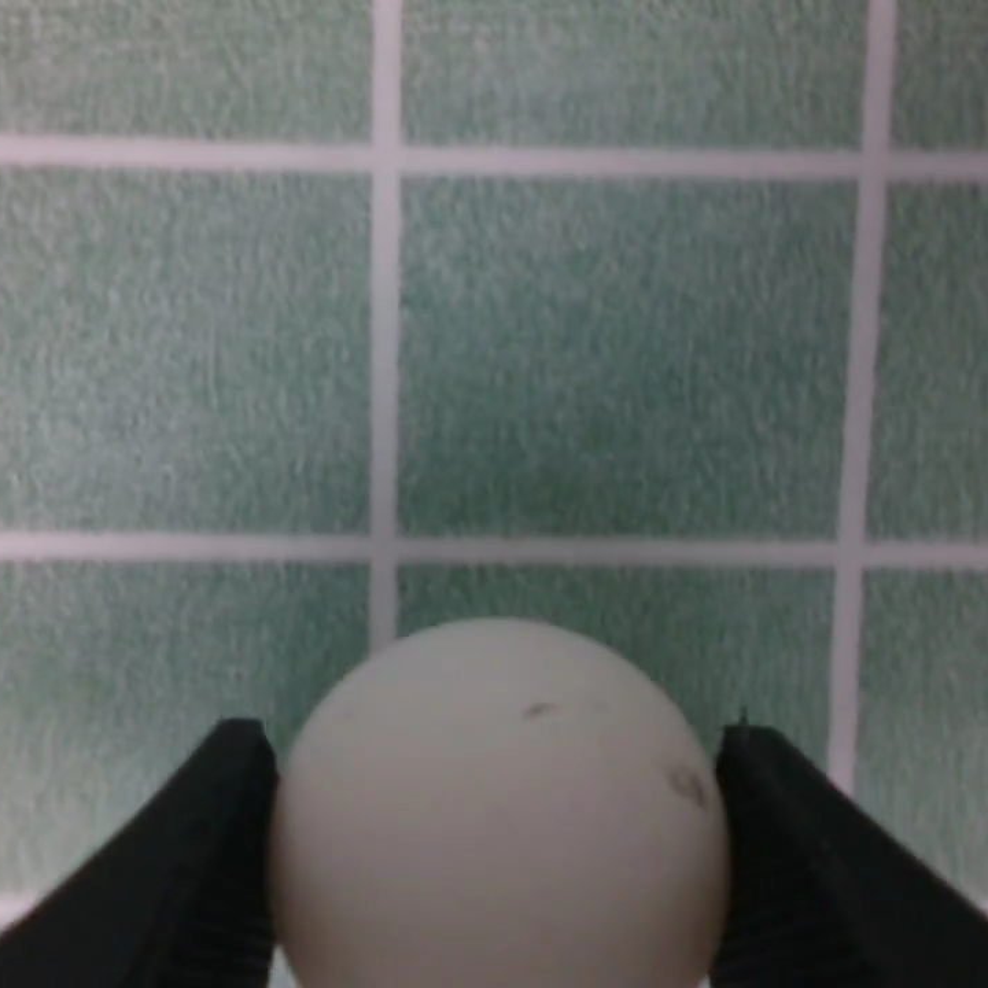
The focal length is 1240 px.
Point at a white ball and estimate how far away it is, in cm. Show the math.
Location: (497, 839)
Endpoints: (276, 804), (721, 804)
Apparent span = 721 - 276 = 445 px
Actual span: about 3.8 cm
Distance from the camera = focal length * actual span / apparent span = 1240 * 3.8 / 445 = 10.6 cm
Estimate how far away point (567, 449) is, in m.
0.141
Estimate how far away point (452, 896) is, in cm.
9.6
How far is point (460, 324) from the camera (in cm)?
14.0
